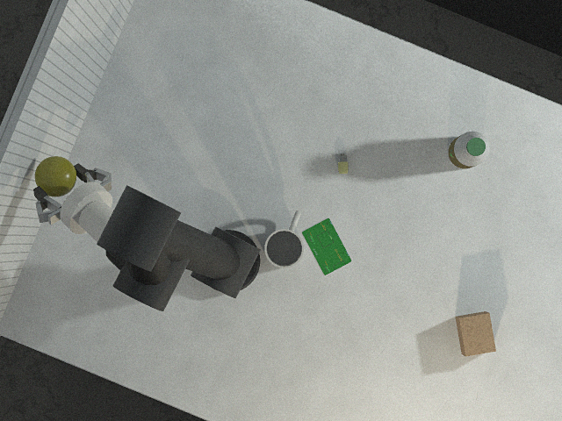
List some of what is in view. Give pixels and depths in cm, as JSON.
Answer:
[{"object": "mug", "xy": [284, 246], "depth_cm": 282.3}, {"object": "box", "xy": [475, 333], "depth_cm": 276.5}]

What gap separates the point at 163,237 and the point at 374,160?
73.3 cm

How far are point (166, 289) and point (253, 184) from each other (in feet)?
1.72

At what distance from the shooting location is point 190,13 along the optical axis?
2.83 meters

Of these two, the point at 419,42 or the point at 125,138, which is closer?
the point at 125,138

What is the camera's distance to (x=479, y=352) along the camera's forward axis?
2.77m

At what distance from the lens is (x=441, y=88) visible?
283.2 cm

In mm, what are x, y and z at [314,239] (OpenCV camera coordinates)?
(59, 51, 2826)

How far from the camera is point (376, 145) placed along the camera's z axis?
9.286 ft

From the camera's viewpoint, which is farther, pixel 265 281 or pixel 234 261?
pixel 265 281

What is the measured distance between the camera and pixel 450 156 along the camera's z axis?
2784mm

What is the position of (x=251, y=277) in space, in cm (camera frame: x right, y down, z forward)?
(-5.0, 11.5, 279.1)

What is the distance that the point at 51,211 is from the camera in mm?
2428

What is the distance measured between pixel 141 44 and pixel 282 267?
0.47 metres

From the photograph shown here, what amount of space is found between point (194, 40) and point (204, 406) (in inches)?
25.02

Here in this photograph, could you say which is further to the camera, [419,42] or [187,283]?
[419,42]

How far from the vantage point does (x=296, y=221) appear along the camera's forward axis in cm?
273.4

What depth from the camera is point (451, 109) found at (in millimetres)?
2832
